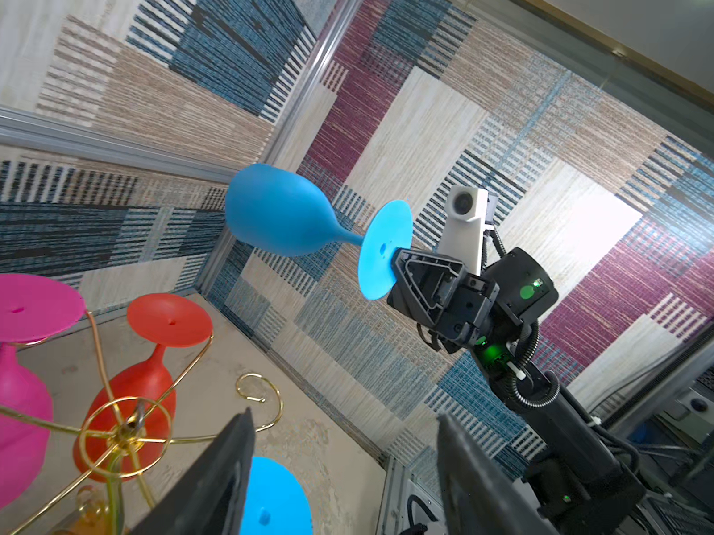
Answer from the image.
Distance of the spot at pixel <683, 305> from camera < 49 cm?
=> Nope.
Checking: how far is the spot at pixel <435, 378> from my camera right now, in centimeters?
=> Around 79.4 cm.
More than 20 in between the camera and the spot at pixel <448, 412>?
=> Yep.
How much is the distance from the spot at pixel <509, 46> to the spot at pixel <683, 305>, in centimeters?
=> Around 61.2 cm.
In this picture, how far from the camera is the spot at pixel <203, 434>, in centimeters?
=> Around 57.6 cm.
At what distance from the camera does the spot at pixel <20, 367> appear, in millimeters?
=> Around 229 mm.
